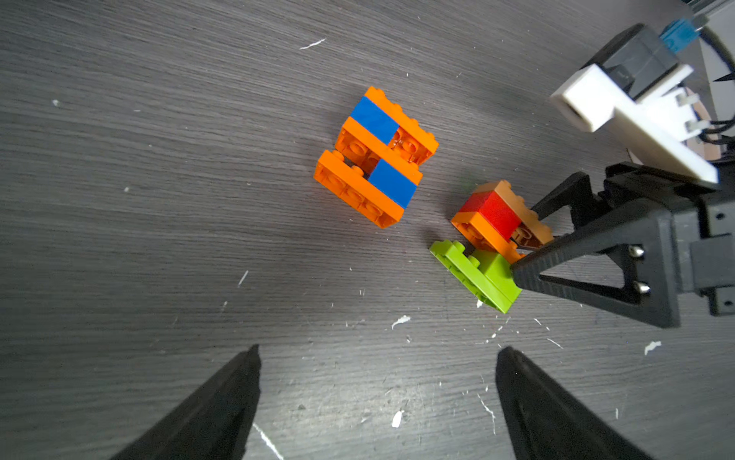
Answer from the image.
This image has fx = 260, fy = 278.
(1) What is the remaining forward travel for the fingers to reach the orange-blue bricks at pixel <373, 155>? Reply in plain English.
Solution: It's 11.4 cm.
(2) Which horizontal and vertical shift centers the end effector on the orange-blue bricks at pixel <373, 155>? Reply in plain English.
Solution: It needs 0.2 cm to the right and 4.7 cm up.
